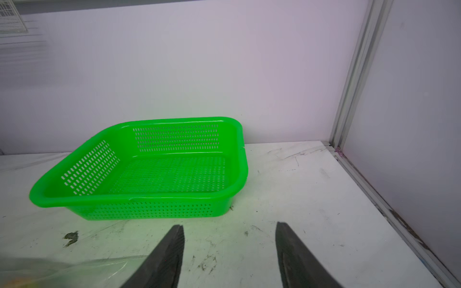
the green perforated basket observed depth (centimeters): 43.7
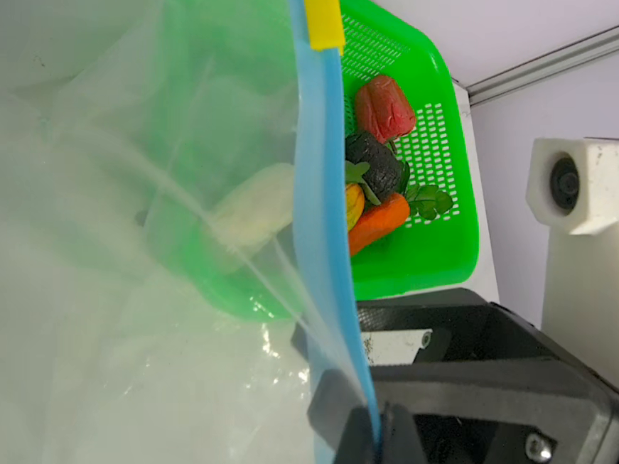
the red pepper observed depth (centimeters): 54.4
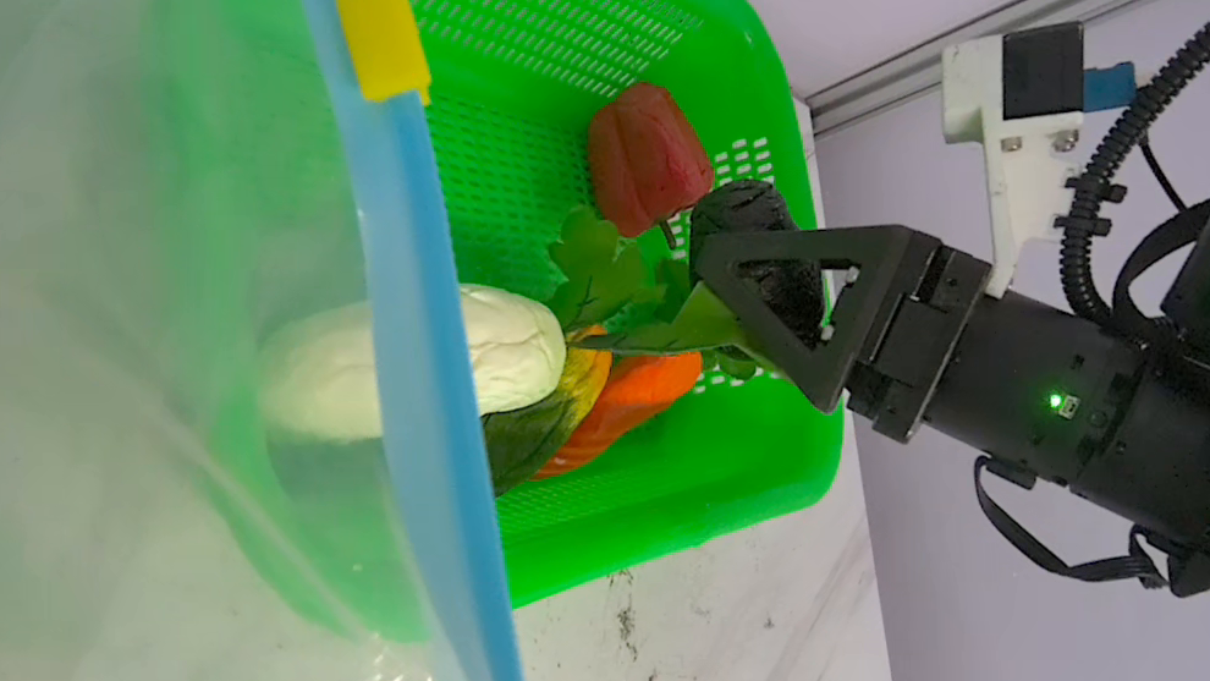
the carrot observed depth (centimeters): 42.6
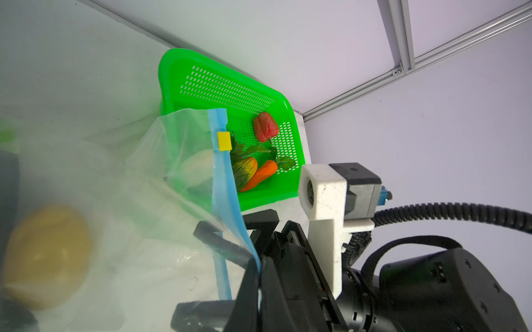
the red pepper observed depth (centimeters): 51.3
